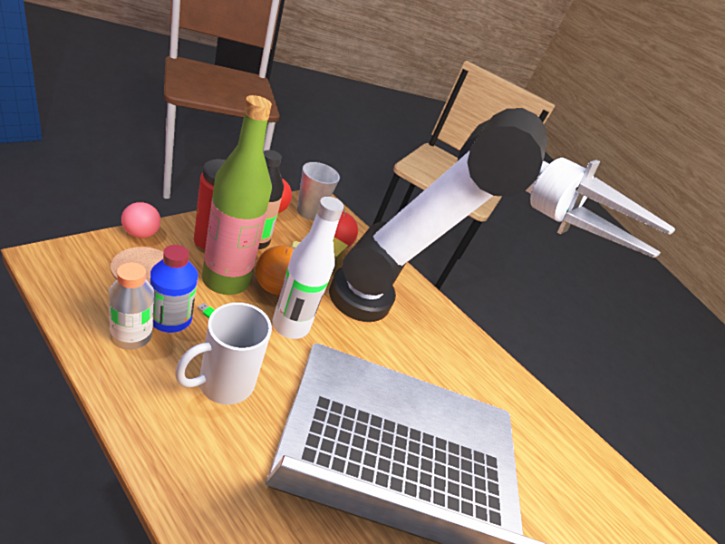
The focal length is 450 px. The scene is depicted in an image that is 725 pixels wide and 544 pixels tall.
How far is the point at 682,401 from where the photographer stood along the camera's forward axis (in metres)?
2.102

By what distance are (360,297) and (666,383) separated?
2.077 metres

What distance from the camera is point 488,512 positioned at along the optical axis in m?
0.571

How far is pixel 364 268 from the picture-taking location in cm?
70.4

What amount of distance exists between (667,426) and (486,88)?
5.366ft

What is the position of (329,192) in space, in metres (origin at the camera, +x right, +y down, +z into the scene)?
(-0.065, -0.155, 0.889)

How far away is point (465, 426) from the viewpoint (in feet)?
2.159

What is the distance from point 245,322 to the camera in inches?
22.72

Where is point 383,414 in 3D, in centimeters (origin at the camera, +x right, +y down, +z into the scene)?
(2.9, 19.7, 62.8)

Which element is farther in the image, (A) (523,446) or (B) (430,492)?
(A) (523,446)

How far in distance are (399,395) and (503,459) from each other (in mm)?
168

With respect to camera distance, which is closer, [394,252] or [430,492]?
[430,492]

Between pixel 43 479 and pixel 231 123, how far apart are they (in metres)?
2.074

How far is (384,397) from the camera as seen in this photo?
2.131ft

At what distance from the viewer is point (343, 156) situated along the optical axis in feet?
9.195

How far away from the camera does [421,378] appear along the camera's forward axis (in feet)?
2.344
